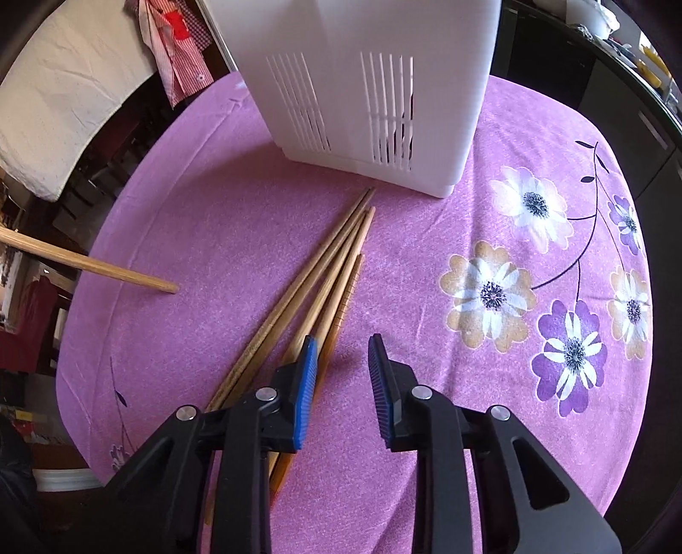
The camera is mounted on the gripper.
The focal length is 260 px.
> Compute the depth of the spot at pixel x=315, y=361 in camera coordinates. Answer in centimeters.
12 centimeters
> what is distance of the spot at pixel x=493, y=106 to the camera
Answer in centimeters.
19 centimeters
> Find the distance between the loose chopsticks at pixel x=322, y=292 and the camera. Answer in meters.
0.15 meters
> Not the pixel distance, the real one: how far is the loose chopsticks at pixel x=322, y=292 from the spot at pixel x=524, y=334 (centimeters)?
12 centimeters
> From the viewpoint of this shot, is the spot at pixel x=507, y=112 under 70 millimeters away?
no
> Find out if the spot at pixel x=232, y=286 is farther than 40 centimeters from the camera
no
